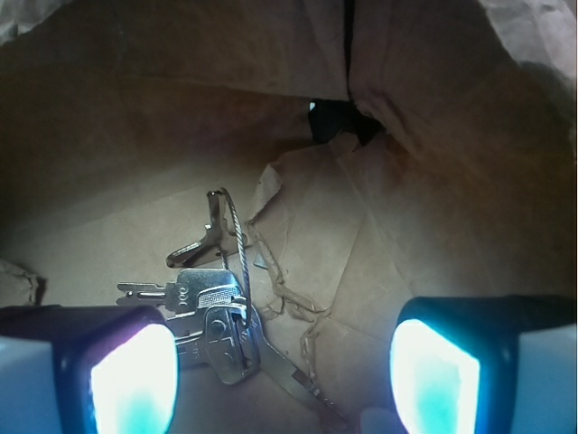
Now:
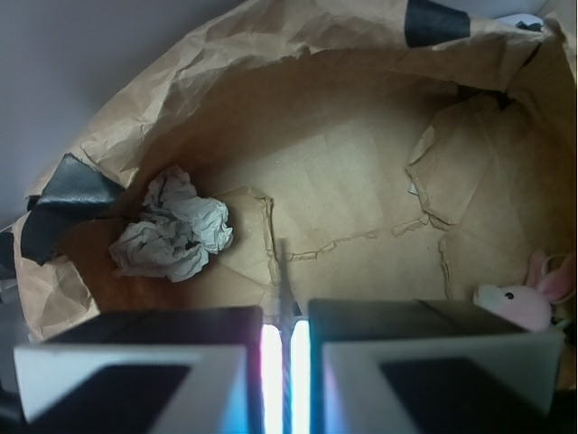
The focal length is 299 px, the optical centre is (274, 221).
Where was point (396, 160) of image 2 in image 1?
[236, 221]
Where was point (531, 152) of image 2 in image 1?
[413, 201]
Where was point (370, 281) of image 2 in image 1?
[196, 417]
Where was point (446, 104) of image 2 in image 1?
[300, 150]
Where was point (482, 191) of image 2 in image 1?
[357, 259]
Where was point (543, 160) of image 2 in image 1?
[430, 210]
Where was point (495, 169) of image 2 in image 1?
[371, 229]
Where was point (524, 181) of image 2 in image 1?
[411, 242]
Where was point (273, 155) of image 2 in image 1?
[56, 213]
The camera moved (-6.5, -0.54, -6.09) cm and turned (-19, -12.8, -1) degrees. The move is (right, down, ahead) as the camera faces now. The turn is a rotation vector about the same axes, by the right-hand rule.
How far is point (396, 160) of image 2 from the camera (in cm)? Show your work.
Match in image 1: (236, 221)
Lens distortion: small
Without the rotation = (236, 221) rotated by (19, 12.8, 1) degrees = (304, 118)
Parallax in x = 304 - 396 = -92 px
Pixels from centre = 304 - 274 = 30 px
Depth = (focal length * move right - pixels from centre * move ahead) / parallax = (299 * (-6.5) - 30 * (-6.09)) / (-92) = (-1943.5 - (-182.7)) / (-92) = -1760.8 / (-92) = 19.1 cm
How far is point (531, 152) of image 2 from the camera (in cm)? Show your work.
Match in image 1: (413, 201)
Lens distortion: too large to triangulate
Estimated depth ≈ 16.4 cm
